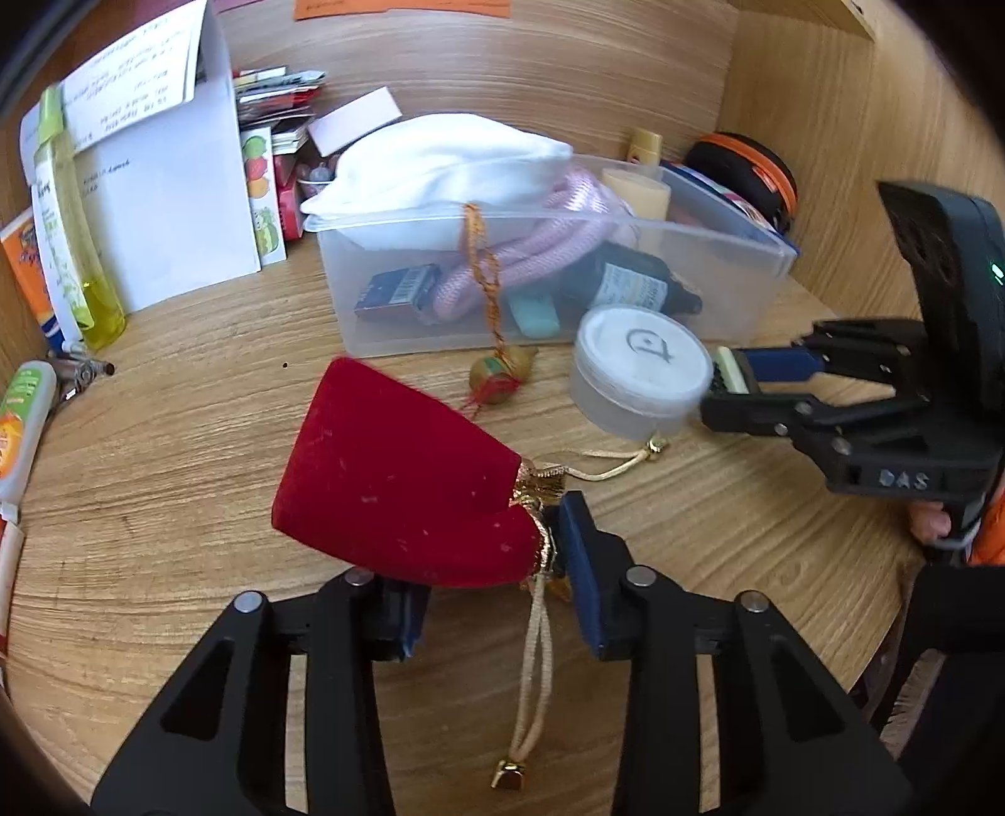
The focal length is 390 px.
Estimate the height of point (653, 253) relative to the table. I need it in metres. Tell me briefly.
Its height is 0.059 m.
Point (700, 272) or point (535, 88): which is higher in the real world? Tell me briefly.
It's point (535, 88).
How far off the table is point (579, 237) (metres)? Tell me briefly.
Its height is 0.064 m.
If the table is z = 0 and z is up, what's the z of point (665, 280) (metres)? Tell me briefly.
Its height is 0.044 m.
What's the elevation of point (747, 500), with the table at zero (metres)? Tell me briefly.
It's 0.000 m up.
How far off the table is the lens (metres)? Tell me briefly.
It's 0.123 m up.
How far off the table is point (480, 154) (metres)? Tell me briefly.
Its height is 0.097 m.
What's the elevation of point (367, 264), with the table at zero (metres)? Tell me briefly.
Its height is 0.053 m.
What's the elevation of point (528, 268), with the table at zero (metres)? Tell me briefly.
Its height is 0.047 m.
